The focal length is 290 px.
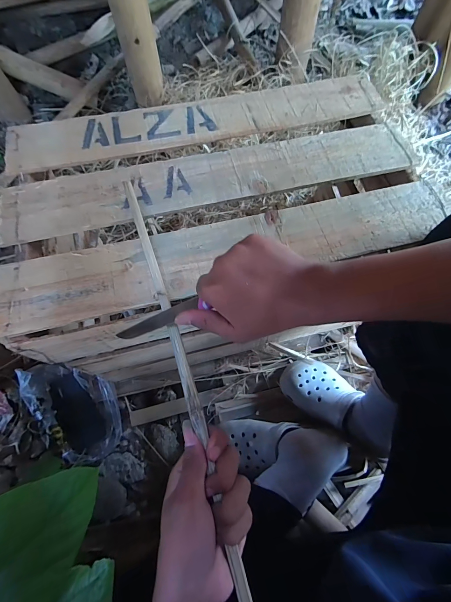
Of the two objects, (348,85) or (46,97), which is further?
(46,97)

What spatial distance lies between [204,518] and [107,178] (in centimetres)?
41.4

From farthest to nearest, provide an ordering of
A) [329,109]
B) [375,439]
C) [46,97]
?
[46,97]
[375,439]
[329,109]

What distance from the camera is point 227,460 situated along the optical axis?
0.874ft

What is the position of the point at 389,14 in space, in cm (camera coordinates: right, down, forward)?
(68.6, -119.2, 119.2)

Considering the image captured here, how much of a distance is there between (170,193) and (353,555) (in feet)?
1.50

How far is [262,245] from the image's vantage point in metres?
0.26

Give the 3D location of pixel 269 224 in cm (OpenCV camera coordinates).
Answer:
(5.9, -10.0, 37.9)

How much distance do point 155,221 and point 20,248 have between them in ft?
1.49

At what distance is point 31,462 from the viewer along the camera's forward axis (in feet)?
2.08

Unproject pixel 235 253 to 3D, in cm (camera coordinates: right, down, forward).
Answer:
(1.0, -4.2, 26.0)

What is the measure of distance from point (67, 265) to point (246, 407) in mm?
470

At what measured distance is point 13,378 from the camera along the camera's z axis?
2.104 ft

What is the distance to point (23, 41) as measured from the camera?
3.548 ft

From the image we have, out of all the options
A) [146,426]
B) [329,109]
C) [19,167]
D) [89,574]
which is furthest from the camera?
[146,426]

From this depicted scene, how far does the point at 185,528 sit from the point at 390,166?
497 millimetres

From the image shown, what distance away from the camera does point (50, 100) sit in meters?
1.02

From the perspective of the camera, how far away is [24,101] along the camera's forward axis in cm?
98.6

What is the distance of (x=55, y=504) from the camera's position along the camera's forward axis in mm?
338

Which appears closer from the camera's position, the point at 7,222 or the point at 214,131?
the point at 7,222

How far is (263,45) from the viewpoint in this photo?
1086 millimetres

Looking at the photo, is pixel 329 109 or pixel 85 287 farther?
pixel 329 109

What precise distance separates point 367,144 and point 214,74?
2.349ft
